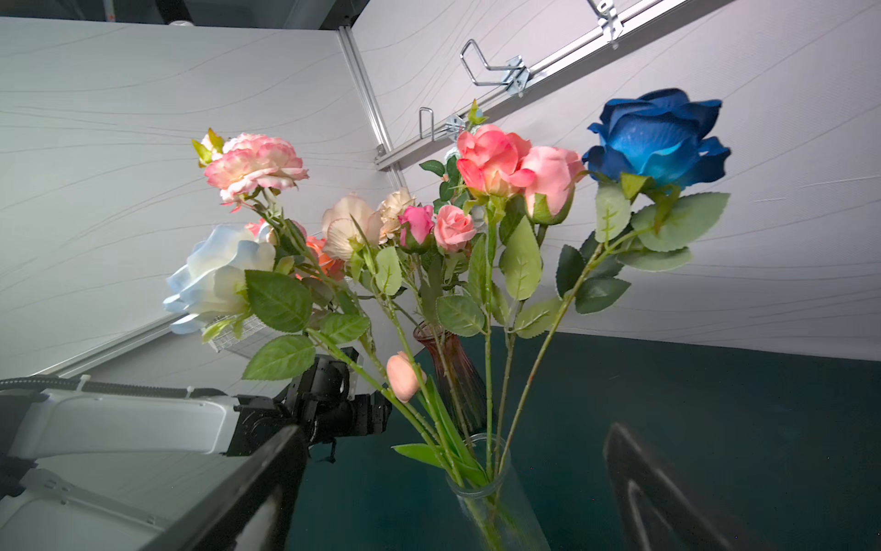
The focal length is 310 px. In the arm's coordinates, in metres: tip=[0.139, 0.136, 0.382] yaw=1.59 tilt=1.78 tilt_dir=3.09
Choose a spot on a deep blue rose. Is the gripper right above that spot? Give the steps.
Deep blue rose: at (660, 138)
Where the gripper would land: below the image
Offset right in the image: about 0.144 m
Offset up in the image: about 0.107 m
Image right, in the arm's axes = (cos(yaw), sin(yaw)) = (cos(1.59), sin(1.59)) = (-0.019, 1.000)
Image up, in the arm's axes = (-sin(yaw), cos(yaw)) = (-1.000, -0.019)
Move = offset right * image right + offset up * image up = 0.144 * (-0.019, 1.000) + 0.107 * (-1.000, -0.019) = (-0.110, 0.142) m
New position = tip + move = (0.139, 0.136) + (-0.110, 0.142) = (0.029, 0.278) m
Distance to move = sqrt((-0.110)^2 + 0.142^2) = 0.180 m
Lined up (within 0.02 m)? 0.180 >= 0.02, so no
